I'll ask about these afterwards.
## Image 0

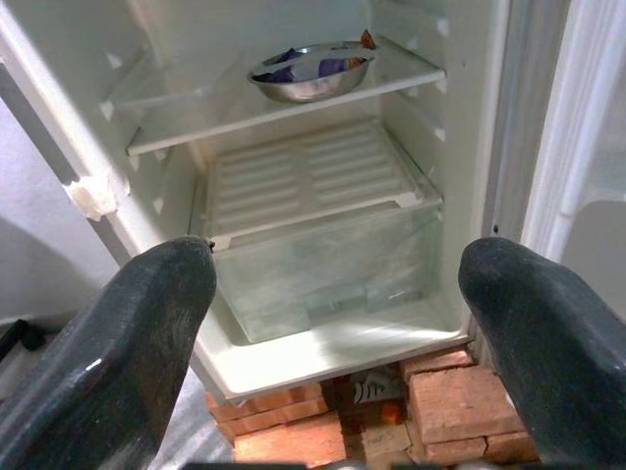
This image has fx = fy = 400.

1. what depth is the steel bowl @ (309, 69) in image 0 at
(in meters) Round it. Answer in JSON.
{"answer_m": 0.46}
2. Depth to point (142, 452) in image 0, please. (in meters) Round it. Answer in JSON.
{"answer_m": 0.07}
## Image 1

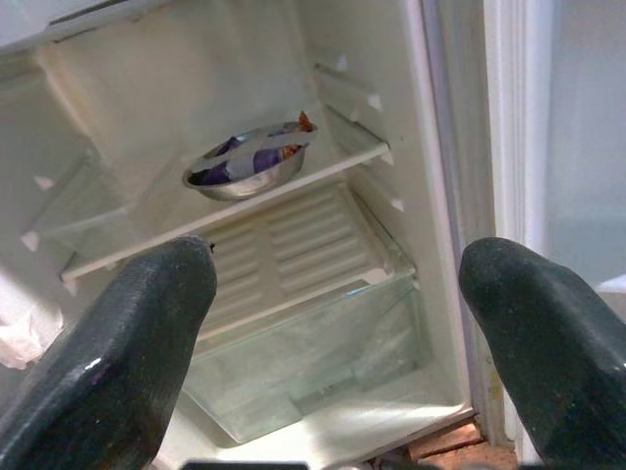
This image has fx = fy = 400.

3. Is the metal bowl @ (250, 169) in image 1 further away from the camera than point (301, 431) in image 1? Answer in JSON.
{"answer": false}
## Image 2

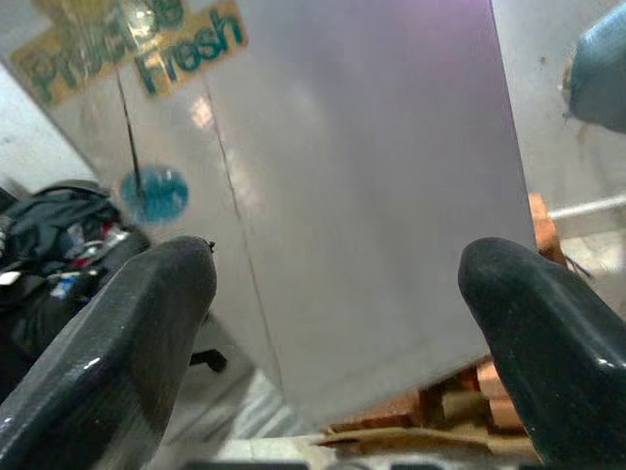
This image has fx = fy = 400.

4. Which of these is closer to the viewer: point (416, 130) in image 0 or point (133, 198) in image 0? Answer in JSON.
{"answer": "point (133, 198) in image 0"}
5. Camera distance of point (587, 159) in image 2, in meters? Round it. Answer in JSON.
{"answer_m": 0.89}
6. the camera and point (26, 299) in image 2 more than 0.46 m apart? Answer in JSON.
{"answer": true}
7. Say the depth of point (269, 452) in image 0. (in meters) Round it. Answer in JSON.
{"answer_m": 0.75}
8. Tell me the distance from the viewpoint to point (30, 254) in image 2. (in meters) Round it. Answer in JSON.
{"answer_m": 0.93}
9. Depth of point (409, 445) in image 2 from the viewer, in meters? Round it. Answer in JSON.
{"answer_m": 0.85}
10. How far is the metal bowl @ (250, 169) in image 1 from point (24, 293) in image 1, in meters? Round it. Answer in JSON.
{"answer_m": 0.24}
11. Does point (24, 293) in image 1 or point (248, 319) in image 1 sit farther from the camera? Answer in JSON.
{"answer": "point (248, 319) in image 1"}
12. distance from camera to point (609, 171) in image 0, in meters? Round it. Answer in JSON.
{"answer_m": 0.30}
